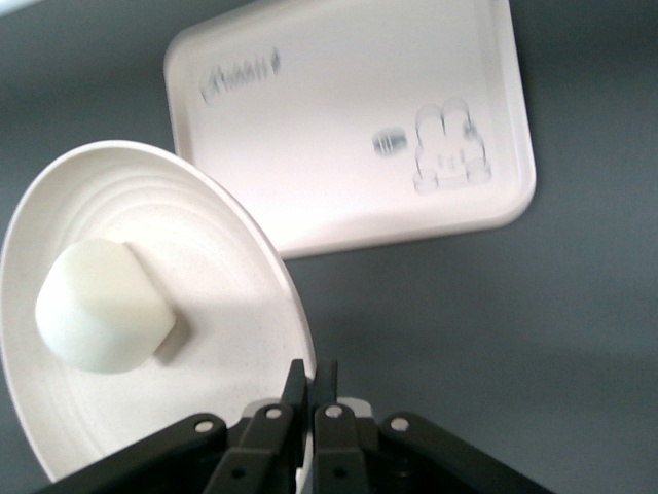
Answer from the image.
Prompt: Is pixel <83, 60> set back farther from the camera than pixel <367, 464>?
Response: Yep

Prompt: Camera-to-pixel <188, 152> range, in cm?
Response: Approximately 38.3 cm

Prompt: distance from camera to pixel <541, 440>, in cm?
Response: Approximately 30.6 cm

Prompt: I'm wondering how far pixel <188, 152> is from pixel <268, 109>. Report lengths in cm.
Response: Approximately 9.3 cm

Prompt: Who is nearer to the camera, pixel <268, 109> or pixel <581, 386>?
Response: Pixel <581, 386>

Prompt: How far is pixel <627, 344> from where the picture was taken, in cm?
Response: Approximately 28.5 cm

